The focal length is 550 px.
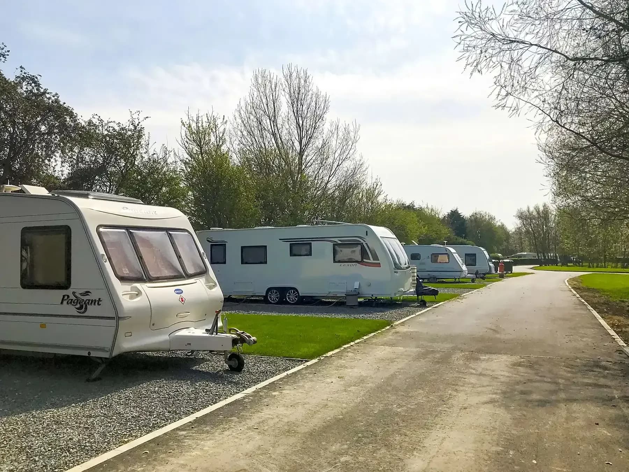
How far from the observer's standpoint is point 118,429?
224 inches

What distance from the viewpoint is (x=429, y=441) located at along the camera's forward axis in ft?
17.5

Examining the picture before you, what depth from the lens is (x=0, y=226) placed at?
8578 mm

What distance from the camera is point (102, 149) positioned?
76.5 feet

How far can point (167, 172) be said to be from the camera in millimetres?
24250

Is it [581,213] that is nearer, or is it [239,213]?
[581,213]

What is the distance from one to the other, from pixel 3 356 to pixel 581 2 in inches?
461

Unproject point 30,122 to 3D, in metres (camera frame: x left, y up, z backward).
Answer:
(11.12, 4.43, -21.58)

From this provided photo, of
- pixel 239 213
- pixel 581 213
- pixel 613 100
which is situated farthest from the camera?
pixel 239 213

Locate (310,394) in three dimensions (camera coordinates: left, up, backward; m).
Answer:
(0.06, -2.06, -7.17)

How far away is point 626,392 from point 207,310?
6.13 meters

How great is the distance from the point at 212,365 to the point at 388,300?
11.6 m

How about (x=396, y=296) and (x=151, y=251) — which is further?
(x=396, y=296)

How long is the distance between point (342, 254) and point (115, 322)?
37.7 feet

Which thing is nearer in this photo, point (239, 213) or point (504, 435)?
point (504, 435)

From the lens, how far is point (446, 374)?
27.2 ft

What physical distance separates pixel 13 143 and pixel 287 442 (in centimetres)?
2025

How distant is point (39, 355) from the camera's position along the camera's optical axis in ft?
28.8

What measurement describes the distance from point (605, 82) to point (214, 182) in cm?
1859

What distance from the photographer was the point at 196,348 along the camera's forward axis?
8078mm

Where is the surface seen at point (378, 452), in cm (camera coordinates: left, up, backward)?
(-59, -198, -503)

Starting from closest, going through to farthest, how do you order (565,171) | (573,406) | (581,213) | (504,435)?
(504,435)
(573,406)
(565,171)
(581,213)

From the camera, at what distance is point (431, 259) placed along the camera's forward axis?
3378 cm
